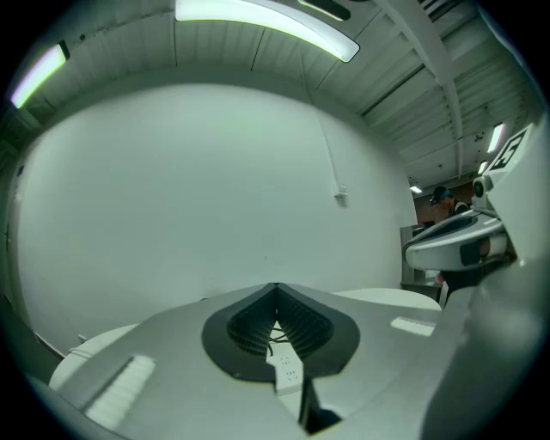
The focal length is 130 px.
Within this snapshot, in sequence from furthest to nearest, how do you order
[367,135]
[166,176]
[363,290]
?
[367,135], [363,290], [166,176]

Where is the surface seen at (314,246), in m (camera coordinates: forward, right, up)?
(0.670, 0.215, -0.145)

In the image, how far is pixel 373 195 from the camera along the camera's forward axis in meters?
0.97

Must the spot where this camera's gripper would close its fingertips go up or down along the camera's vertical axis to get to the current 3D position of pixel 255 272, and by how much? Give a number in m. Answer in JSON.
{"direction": "down", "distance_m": 0.184}

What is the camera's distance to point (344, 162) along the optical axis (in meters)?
0.89

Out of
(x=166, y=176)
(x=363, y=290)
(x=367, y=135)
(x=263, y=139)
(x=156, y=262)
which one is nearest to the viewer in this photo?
(x=156, y=262)

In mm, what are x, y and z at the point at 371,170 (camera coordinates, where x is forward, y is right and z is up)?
(1043, 940, 474)

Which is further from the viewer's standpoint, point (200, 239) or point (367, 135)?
point (367, 135)

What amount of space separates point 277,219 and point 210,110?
777 mm

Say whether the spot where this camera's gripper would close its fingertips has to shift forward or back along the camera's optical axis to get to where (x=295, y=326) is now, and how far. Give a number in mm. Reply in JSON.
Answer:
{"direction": "back", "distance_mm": 36}

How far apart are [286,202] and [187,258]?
0.52 metres

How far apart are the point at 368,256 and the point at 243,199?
3.082 feet

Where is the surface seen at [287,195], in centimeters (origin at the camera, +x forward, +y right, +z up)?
(66.5, 6.6, 12.4)

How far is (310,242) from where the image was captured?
0.66 metres

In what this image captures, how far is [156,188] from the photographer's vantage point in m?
0.45

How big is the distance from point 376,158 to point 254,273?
166.2 cm

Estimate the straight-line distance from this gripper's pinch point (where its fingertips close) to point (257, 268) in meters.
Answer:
0.48

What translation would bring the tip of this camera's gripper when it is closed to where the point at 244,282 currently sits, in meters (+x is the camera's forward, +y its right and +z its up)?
(0.410, -0.139, -0.219)

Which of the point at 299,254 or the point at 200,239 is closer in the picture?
the point at 200,239

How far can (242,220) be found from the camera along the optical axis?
1.859ft

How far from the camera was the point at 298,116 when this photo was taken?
2.710 ft

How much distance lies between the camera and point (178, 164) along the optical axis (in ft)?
1.65

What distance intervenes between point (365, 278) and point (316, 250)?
0.51m

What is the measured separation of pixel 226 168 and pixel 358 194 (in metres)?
0.93

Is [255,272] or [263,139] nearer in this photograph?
[255,272]

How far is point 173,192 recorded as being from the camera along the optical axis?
0.48 m

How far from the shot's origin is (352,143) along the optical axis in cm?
101.4
